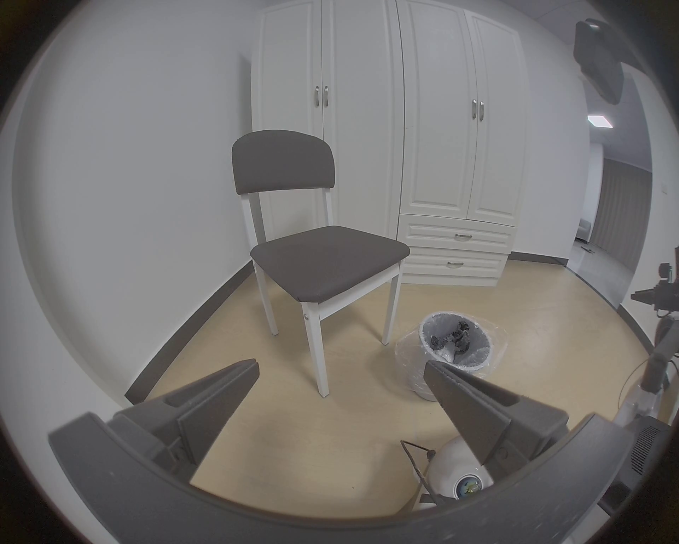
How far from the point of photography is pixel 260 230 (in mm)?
1226

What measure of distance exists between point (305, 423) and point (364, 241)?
59.4 cm

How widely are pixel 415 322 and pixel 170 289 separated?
1.13m

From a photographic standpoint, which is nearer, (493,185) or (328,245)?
(328,245)

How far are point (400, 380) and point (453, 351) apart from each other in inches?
8.42

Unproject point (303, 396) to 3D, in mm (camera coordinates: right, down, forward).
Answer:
(-121, 414, 543)

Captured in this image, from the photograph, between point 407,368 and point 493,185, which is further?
point 493,185

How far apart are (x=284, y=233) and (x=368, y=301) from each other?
634 millimetres

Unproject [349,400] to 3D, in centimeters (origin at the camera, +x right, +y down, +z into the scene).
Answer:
(3.3, 41.9, 53.1)

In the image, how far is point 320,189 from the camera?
36.26 inches

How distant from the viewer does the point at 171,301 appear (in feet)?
2.02

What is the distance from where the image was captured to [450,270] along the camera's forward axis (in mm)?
1058

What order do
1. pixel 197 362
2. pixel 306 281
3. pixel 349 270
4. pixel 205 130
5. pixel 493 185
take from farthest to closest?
pixel 493 185, pixel 205 130, pixel 197 362, pixel 349 270, pixel 306 281

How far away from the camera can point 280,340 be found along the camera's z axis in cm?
75.4

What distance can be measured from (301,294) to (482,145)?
3.722ft

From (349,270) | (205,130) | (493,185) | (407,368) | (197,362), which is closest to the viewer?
(349,270)

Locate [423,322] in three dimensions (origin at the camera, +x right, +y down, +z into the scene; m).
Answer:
(0.256, 0.148, 0.518)

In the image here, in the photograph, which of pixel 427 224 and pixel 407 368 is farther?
pixel 427 224

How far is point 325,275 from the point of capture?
381 millimetres

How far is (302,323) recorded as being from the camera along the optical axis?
2.790ft

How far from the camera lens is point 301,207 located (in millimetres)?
977

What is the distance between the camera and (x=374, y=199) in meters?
0.92

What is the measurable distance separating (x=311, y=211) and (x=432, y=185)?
2.176 ft
